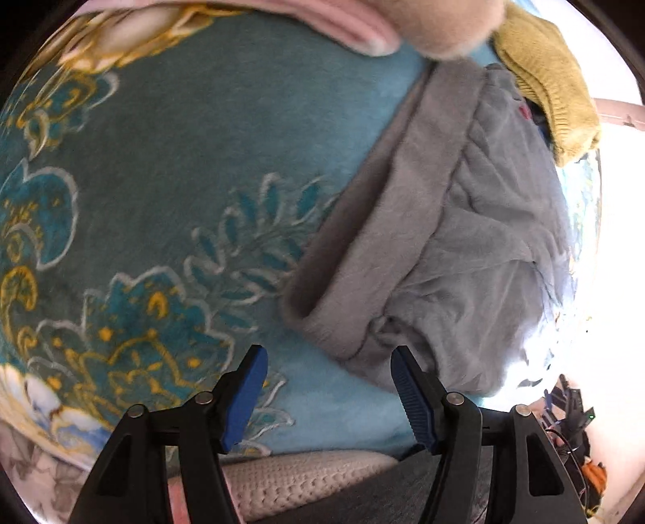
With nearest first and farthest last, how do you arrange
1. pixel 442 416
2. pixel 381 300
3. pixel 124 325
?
pixel 442 416, pixel 124 325, pixel 381 300

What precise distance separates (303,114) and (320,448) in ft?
0.759

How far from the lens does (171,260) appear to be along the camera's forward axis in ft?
0.336

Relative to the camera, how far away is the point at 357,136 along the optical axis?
0.394ft

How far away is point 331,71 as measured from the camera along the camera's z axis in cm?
10.3

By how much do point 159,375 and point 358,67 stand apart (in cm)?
21.5

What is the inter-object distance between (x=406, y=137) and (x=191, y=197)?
4.87 inches

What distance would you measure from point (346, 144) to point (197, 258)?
97 millimetres

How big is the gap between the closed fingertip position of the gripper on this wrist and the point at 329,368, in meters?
0.030

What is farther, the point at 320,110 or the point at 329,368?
the point at 329,368

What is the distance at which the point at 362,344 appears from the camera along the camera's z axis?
5.75 inches

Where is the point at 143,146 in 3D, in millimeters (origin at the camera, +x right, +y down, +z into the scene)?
(-86, -63, 81)

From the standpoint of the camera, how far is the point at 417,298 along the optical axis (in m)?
0.151

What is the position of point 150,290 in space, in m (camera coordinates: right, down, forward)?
(-0.087, 0.005, 0.101)

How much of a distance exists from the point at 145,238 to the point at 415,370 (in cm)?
13.5

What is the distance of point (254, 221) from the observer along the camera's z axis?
11.4 cm

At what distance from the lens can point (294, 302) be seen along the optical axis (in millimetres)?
129

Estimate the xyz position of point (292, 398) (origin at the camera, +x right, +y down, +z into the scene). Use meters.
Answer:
(-0.021, 0.077, 0.147)

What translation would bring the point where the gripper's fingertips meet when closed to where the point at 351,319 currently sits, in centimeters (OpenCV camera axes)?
(1.5, -1.2, 0.8)

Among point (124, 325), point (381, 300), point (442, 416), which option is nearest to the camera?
point (442, 416)

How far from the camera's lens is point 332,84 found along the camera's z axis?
106 millimetres

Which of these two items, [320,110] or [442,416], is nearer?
[442,416]

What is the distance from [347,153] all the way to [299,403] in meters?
0.156

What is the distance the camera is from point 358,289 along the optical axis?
135 millimetres

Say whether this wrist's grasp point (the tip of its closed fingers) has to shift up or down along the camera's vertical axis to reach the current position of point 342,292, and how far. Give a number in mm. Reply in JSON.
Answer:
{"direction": "up", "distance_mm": 28}

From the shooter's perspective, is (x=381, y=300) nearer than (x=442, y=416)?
No

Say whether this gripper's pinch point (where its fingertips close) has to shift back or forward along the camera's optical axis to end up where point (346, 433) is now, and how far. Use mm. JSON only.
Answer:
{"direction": "forward", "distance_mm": 45}
